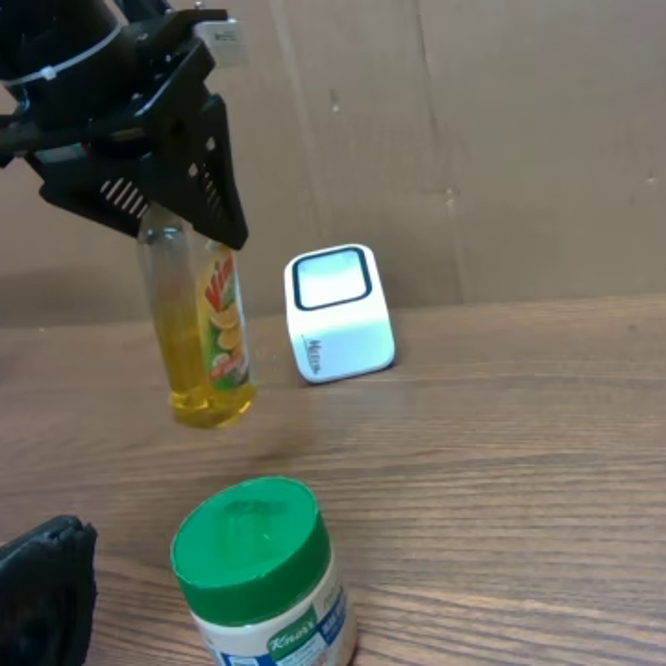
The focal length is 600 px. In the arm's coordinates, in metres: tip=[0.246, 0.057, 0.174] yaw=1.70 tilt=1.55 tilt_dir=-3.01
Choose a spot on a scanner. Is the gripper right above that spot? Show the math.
Scanner: at (333, 309)
Going straight down, the gripper lands: below the image
Gap right in the image: about -0.097 m
Gap up in the image: about 0.419 m
Image right, in the arm's axes = (cos(yaw), sin(yaw)) = (cos(1.70), sin(1.70)) = (-0.129, 0.992)
Image up, in the arm's axes = (-sin(yaw), cos(yaw)) = (-0.992, -0.129)
Move = gap right * image right + gap up * image up = -0.097 * (-0.129, 0.992) + 0.419 * (-0.992, -0.129) = (-0.403, -0.150) m
Goal = tip + move = (0.246, 0.057) + (-0.403, -0.150) = (-0.157, -0.093) m
Distance to move = sqrt((-0.403)^2 + (-0.150)^2) = 0.430 m
Lined up (within 0.02 m)? 0.430 >= 0.02, so no
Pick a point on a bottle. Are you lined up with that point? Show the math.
Bottle: at (200, 333)
Going straight down, the gripper lands: below the image
Gap right in the image: about -0.135 m
Gap up in the image: about 0.237 m
Image right, in the arm's axes = (cos(yaw), sin(yaw)) = (cos(1.70), sin(1.70)) = (-0.129, 0.992)
Image up, in the arm's axes = (-sin(yaw), cos(yaw)) = (-0.992, -0.129)
Move = gap right * image right + gap up * image up = -0.135 * (-0.129, 0.992) + 0.237 * (-0.992, -0.129) = (-0.218, -0.164) m
Goal = tip + move = (0.246, 0.057) + (-0.218, -0.164) = (0.028, -0.107) m
Distance to move = sqrt((-0.218)^2 + (-0.164)^2) = 0.273 m
Lined up (within 0.02 m)? 0.273 >= 0.02, so no
